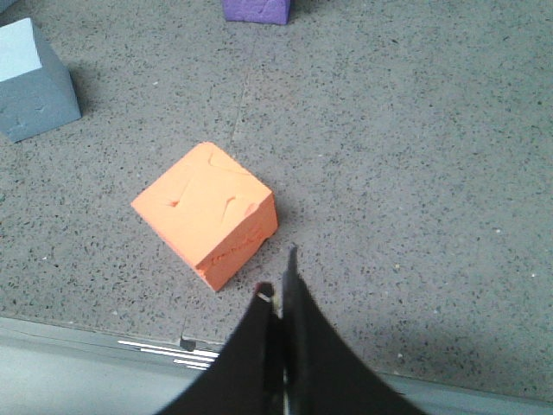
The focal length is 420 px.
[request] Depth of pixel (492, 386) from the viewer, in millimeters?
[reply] 251
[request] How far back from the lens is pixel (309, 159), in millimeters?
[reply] 330
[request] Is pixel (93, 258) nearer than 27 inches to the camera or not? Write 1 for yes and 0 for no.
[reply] 1
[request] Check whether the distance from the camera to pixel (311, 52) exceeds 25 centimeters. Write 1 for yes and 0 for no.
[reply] 1
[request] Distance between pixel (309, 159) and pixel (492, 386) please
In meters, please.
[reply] 0.189
